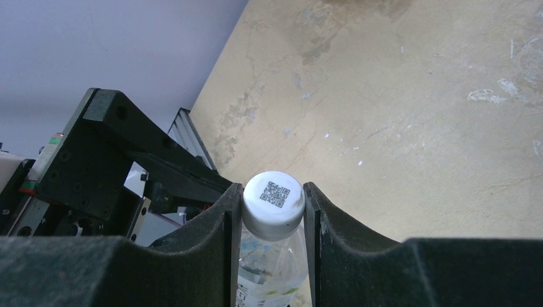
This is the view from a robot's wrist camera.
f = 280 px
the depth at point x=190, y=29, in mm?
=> 649 mm.
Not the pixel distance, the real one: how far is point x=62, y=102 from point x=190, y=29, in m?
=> 0.333 m.
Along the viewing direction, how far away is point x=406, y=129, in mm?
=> 336 mm.
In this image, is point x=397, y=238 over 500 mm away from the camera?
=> No.
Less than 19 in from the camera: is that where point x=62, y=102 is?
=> No.
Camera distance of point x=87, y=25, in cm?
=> 55.1 cm.
